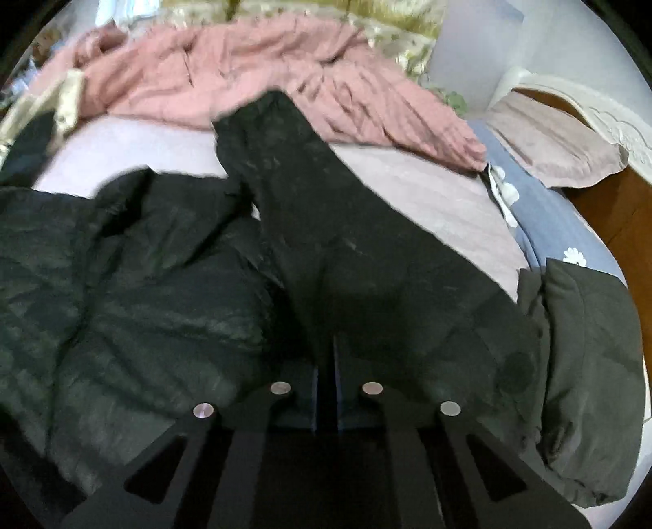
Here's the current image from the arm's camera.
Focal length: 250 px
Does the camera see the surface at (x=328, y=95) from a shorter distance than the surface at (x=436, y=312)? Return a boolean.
False
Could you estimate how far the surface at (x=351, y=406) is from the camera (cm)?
Roughly 8 cm.
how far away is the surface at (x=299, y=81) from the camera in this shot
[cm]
33 cm.
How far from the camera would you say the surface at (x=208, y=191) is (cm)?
The depth is 19 cm.
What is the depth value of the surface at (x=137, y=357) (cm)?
Approximately 11 cm.
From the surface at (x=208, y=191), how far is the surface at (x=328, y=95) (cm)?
Somewhere around 28 cm.
